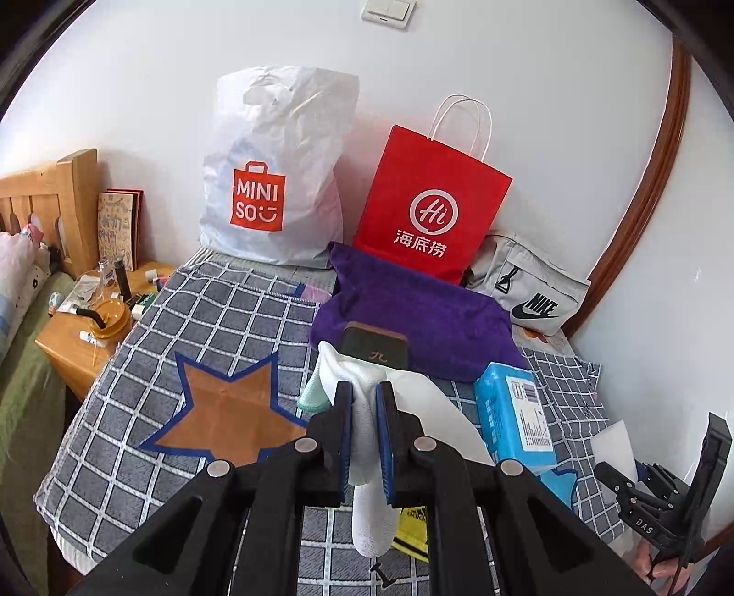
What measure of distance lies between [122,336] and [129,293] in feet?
0.868

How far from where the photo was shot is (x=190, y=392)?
0.843 feet

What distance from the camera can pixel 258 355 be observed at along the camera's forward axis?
32.9cm

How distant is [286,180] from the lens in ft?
1.096

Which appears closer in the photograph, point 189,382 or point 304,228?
point 189,382

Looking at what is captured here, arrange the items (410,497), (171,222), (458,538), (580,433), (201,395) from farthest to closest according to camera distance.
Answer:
(171,222), (580,433), (201,395), (410,497), (458,538)

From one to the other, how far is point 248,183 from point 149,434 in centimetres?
33.8

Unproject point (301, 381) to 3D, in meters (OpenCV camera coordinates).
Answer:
(-0.071, 0.073, 0.316)

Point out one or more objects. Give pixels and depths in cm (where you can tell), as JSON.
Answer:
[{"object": "grey checked cloth", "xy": [220, 317], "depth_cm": 34.9}, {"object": "red paper bag", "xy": [431, 206], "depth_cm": 44.4}, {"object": "white glove", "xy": [367, 495], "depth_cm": 11.3}, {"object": "cluttered wooden nightstand", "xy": [78, 349]}, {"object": "wooden bed headboard", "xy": [46, 202]}, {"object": "white MINISO plastic bag", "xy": [275, 170], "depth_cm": 32.4}]

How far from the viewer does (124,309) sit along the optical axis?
0.330 metres

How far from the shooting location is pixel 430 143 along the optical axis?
0.373 m

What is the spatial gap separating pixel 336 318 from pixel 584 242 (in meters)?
0.732

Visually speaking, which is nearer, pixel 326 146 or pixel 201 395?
pixel 201 395

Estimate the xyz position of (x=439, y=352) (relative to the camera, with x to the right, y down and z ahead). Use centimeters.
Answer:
(12.0, 5.2, 42.5)

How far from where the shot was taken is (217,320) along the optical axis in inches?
13.52

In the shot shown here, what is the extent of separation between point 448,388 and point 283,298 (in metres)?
0.275

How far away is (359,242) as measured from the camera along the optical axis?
506 mm

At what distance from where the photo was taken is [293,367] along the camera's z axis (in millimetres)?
329
